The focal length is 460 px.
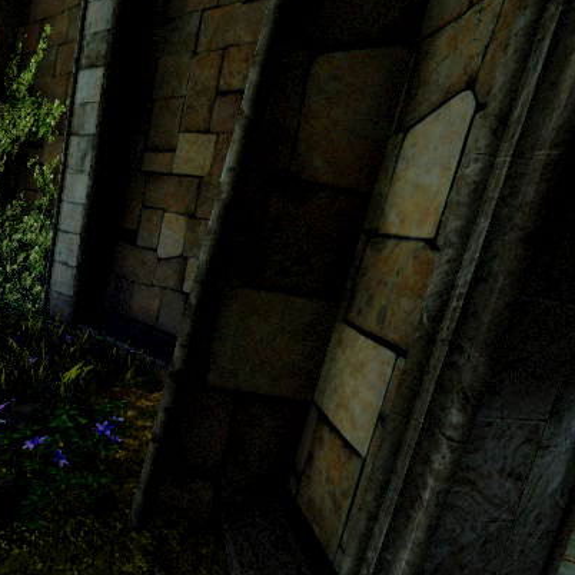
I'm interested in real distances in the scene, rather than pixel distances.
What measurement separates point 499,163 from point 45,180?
6.82 metres

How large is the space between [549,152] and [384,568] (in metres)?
1.39

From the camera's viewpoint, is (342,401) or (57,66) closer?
(342,401)

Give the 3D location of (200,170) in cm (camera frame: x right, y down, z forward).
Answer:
(-97, -123, 502)

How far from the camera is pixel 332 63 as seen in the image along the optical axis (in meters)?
2.17

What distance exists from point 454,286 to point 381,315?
1.59 ft

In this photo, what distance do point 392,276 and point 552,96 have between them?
2.56ft

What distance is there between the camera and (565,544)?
173 cm

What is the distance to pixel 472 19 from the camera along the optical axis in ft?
6.18

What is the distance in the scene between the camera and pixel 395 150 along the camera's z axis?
219cm

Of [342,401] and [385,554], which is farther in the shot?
[342,401]

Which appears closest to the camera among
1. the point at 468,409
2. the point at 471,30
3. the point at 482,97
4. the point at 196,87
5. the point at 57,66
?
the point at 468,409

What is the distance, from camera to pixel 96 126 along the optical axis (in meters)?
5.23

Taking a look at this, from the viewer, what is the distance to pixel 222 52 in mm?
5009

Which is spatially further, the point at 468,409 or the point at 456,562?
the point at 456,562

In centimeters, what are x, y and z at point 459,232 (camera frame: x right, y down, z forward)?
(52, -16, 151)

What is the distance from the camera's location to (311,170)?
2.22 meters

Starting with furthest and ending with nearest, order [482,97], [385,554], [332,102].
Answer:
[332,102], [482,97], [385,554]

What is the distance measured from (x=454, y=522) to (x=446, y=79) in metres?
1.63

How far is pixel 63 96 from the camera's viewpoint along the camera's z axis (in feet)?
22.0

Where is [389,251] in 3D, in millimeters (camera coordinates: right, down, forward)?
(416, -139, 2032)

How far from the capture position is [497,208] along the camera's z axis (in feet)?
4.78

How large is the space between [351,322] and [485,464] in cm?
87
